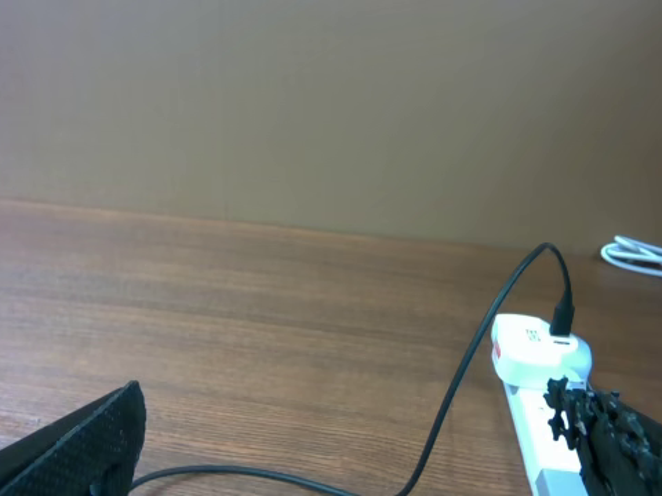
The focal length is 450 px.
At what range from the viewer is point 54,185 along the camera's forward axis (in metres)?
0.67

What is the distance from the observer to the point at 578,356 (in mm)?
321

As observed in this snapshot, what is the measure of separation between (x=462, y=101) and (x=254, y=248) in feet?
1.05

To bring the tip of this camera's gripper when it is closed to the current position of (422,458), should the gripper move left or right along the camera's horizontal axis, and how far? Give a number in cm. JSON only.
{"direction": "right", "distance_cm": 5.6}

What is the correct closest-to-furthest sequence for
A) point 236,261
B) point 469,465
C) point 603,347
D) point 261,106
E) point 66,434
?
point 66,434 < point 469,465 < point 603,347 < point 236,261 < point 261,106

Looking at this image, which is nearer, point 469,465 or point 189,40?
point 469,465

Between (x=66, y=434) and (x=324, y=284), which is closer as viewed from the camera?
(x=66, y=434)

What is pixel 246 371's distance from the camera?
37.1cm

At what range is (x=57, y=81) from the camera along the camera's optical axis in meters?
0.60

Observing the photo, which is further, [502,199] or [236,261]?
[502,199]

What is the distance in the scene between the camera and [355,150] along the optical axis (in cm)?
59.0

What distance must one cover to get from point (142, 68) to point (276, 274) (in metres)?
0.32

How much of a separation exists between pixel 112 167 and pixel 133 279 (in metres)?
0.23

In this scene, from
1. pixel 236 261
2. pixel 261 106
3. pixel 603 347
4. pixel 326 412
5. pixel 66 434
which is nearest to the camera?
pixel 66 434

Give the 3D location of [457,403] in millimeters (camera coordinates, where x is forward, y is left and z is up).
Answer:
(346, -100, -122)

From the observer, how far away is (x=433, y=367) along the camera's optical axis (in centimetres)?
38.3

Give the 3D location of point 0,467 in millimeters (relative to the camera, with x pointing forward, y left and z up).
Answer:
(63, 45, -30)

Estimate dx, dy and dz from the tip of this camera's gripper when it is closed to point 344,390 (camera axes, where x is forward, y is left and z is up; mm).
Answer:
(260, -5, -78)

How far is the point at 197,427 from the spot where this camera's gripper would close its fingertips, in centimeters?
26.2

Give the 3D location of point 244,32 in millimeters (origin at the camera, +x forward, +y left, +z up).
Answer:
(546, 103, 261)

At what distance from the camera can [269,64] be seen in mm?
558

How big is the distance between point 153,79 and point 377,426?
0.51 meters

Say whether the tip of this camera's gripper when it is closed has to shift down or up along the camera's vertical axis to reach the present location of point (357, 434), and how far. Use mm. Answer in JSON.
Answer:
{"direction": "down", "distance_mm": 98}

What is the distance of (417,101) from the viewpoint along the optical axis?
55.2cm

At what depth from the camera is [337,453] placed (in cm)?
30.1

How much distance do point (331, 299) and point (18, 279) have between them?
327 millimetres

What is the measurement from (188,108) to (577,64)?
0.49m
